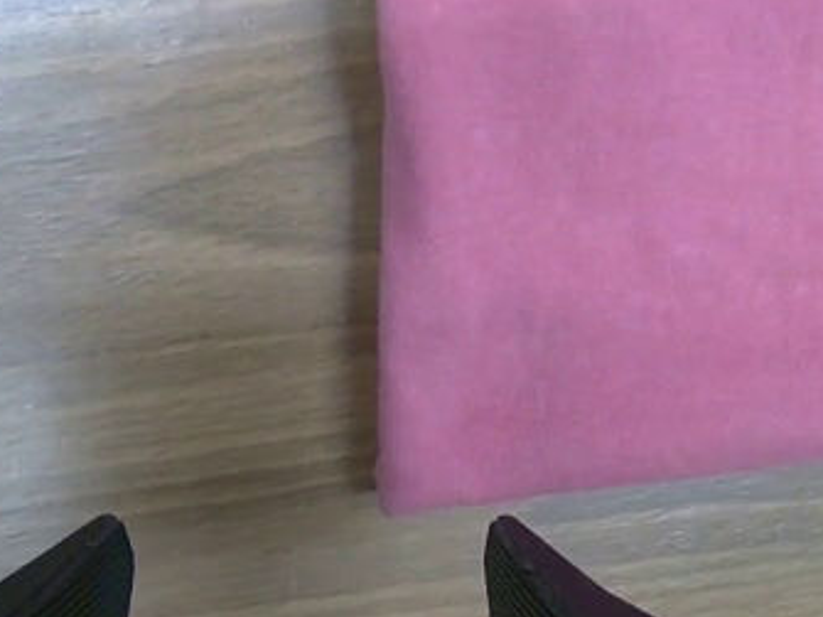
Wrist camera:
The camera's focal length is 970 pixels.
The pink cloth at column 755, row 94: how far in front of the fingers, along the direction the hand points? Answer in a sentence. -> The forward offset of the pink cloth at column 755, row 94 from the gripper's fingertips along the gripper's pointing direction is 6.0 cm.
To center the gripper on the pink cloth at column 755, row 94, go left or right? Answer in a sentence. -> The side of the gripper that the pink cloth at column 755, row 94 is on is the right.
